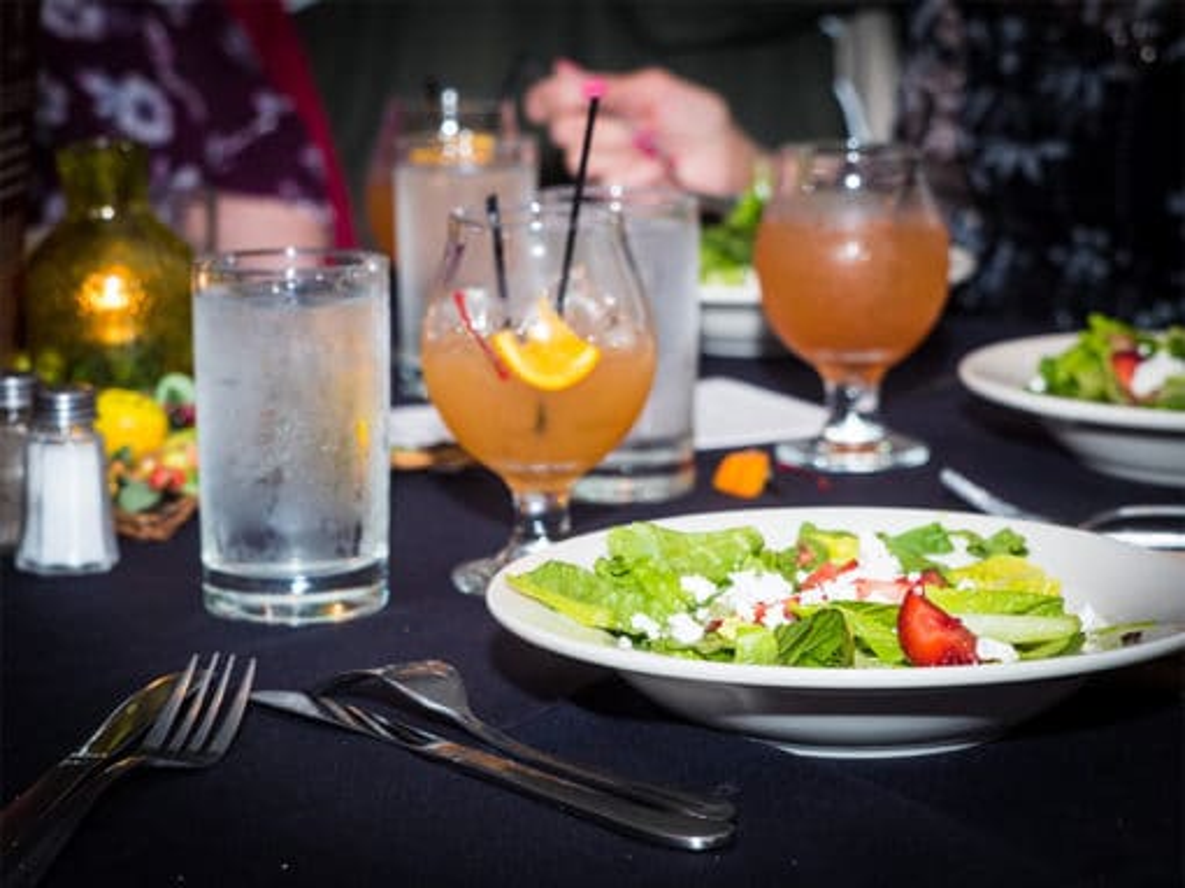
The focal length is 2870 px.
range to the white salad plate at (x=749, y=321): 1.625 m
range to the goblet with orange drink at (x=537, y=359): 1.185 m
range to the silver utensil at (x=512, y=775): 0.941 m
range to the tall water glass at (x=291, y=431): 1.141 m
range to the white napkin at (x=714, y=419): 1.468 m
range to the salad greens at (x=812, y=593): 1.001 m
